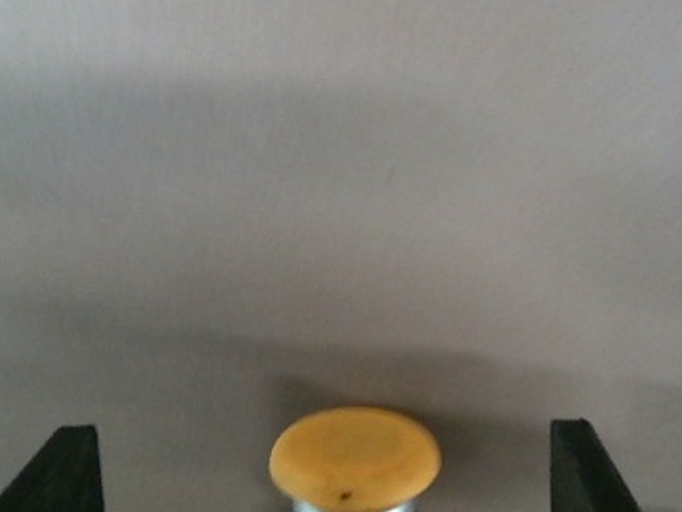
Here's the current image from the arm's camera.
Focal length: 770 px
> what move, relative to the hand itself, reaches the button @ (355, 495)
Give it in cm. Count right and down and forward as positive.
(+0.6, +1.2, -0.3)
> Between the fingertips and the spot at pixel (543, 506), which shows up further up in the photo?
the fingertips
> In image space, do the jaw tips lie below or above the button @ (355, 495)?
above
